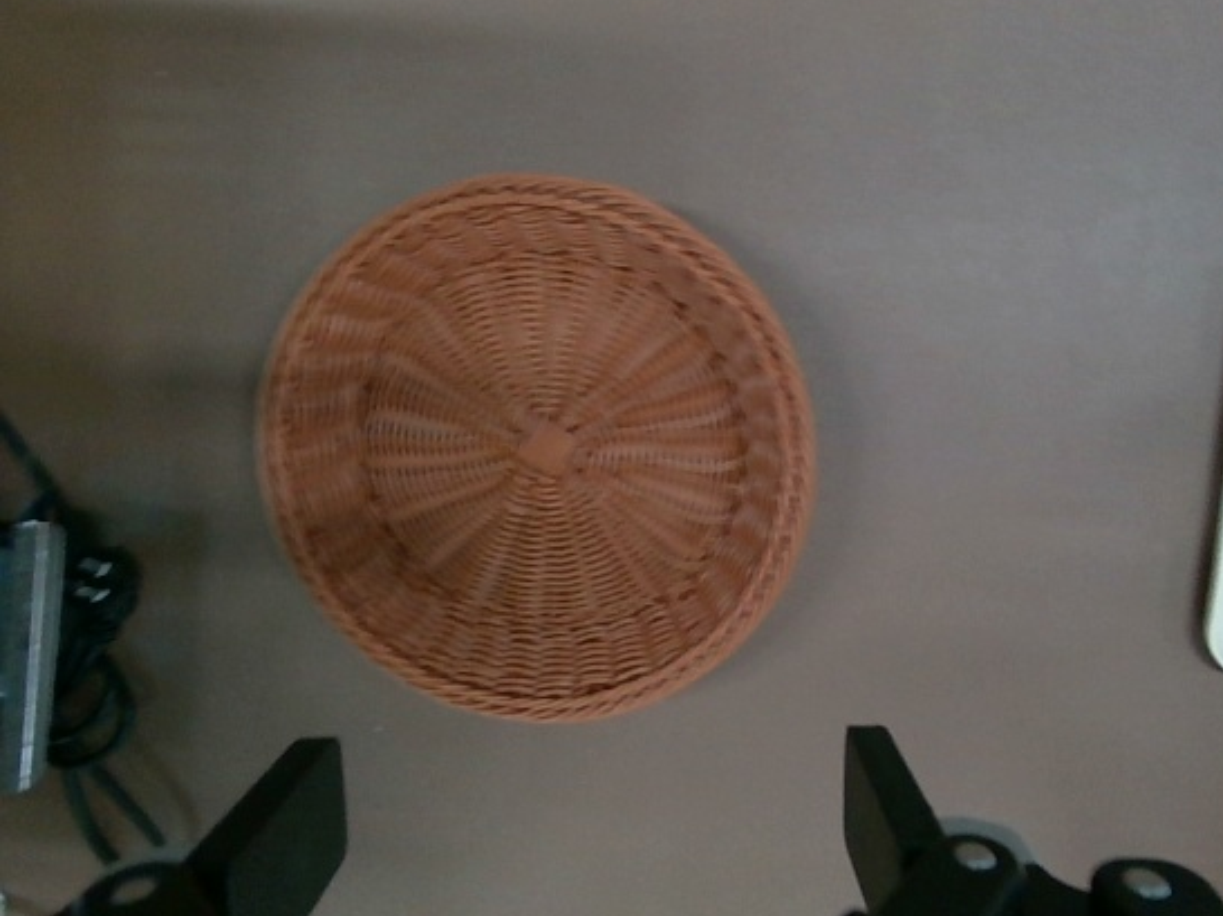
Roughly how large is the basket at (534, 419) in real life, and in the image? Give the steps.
Actual size ≈ 29.0 cm
Opposite edges: (260, 447), (811, 447)
Size in pixels = 811 - 260 = 551 px
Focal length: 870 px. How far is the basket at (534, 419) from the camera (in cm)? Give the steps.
Depth = focal length × actual size / size in pixels = 870 × 29.0 / 551 = 45.8 cm
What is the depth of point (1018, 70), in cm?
47.0
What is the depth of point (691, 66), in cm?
47.0
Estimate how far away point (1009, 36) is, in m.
0.467
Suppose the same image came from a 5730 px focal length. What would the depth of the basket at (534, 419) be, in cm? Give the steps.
Depth = focal length × actual size / size in pixels = 5730 × 29.0 / 551 = 301.6 cm
